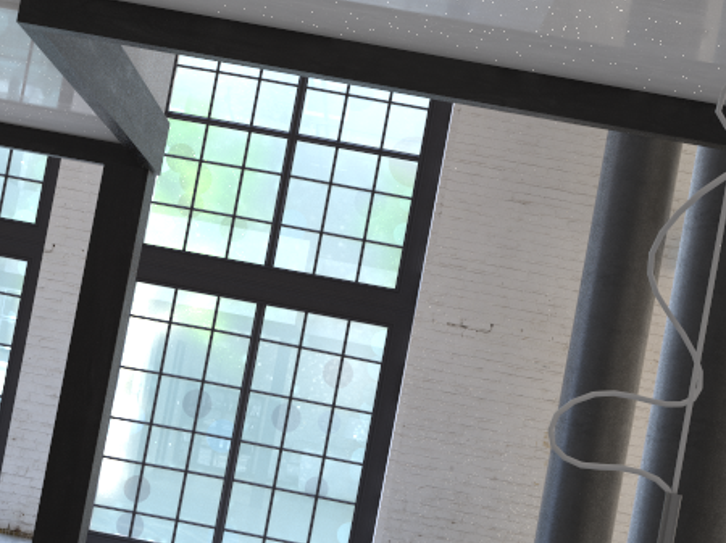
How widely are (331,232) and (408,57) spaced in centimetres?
870

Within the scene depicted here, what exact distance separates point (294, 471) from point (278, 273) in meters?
1.63

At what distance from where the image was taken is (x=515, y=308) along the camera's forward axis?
11410mm

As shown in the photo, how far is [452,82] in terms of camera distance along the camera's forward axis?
3083mm

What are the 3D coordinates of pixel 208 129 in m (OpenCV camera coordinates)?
(-1.28, -1.17, 11.84)

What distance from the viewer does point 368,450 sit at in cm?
1155

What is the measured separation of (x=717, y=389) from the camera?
686 centimetres

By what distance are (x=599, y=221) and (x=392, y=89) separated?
7.27 meters

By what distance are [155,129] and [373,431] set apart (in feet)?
22.9

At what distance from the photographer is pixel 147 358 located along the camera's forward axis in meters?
11.7

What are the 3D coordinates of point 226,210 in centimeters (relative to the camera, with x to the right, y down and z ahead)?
(-113, -50, 1178)

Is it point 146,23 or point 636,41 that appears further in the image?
point 146,23

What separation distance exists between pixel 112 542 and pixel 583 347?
419cm

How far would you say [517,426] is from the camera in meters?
11.3

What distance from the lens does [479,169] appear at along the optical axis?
11.5m

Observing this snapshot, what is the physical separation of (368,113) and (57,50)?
28.3 ft

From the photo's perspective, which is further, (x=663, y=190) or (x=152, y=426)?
(x=152, y=426)

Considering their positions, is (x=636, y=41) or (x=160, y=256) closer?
(x=636, y=41)

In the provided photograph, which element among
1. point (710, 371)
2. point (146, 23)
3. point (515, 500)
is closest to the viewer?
point (146, 23)

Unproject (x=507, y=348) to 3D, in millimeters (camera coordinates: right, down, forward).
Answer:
(1138, 616, 11380)

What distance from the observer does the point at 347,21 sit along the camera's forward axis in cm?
294

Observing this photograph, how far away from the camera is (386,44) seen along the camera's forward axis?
10.1 ft

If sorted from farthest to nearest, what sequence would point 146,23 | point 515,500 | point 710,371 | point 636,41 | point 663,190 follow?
point 515,500 → point 663,190 → point 710,371 → point 146,23 → point 636,41
